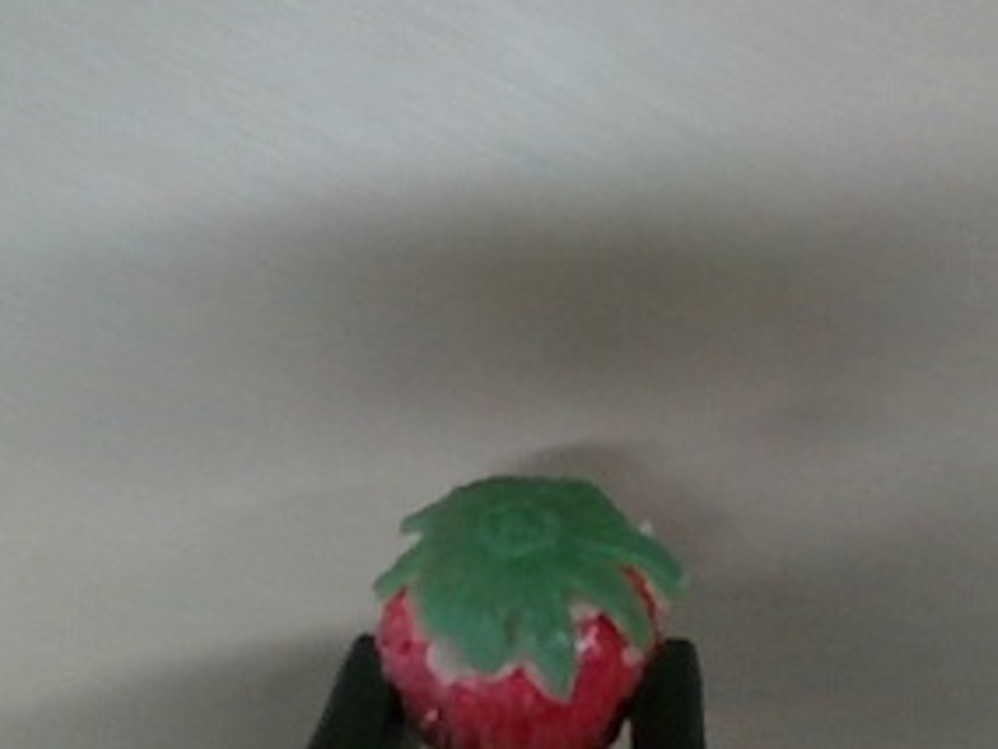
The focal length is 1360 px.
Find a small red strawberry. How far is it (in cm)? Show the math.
Pixel: (527, 603)
Opposite edges: (389, 571), (634, 684)
Apparent size = √((634 - 389)² + (684 - 571)²) = 270 px
Actual size ≈ 2.9 cm
Distance = focal length × actual size / apparent size = 1360 × 2.9 / 270 = 14.6 cm
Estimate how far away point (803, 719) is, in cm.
17.8
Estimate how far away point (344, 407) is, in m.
0.176
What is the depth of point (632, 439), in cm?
17.6
